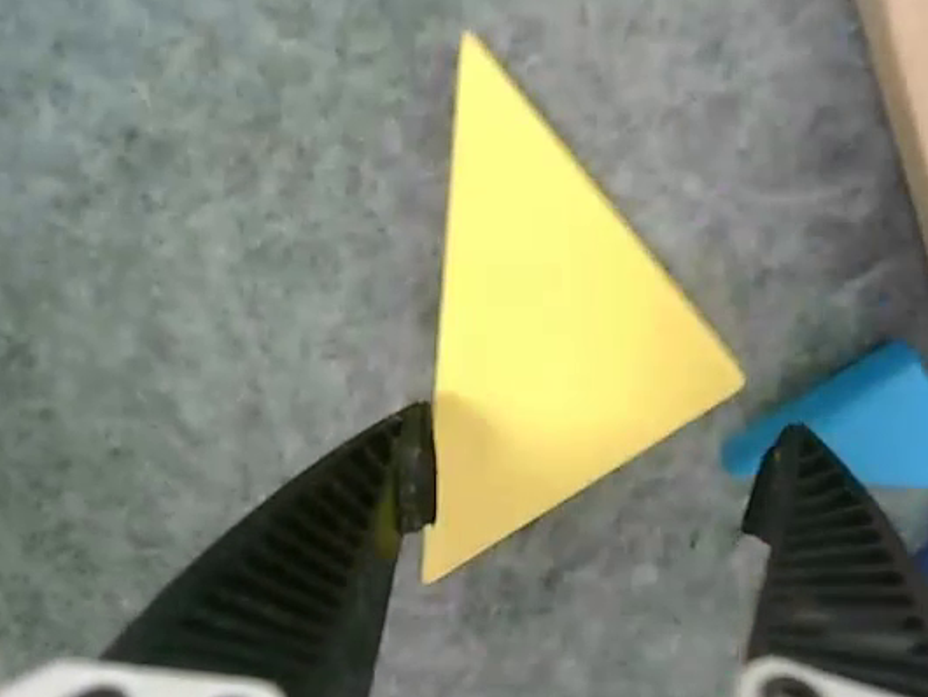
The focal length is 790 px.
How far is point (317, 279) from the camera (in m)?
0.129
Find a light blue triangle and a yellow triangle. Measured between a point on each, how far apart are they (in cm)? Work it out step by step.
Light blue triangle: pixel (881, 415), depth: about 13.1 cm
Yellow triangle: pixel (575, 354), depth: about 13.2 cm
Difference in the image plane: about 5.1 cm
Depth difference = 13.2 - 13.1 = 0.1 cm
Straight-line distance = sqrt(difference in the image plane^2 + depth difference^2) = sqrt(5.1^2 + 0.1^2) = 5.1 cm
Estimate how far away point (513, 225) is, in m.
0.123
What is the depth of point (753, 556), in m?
0.159
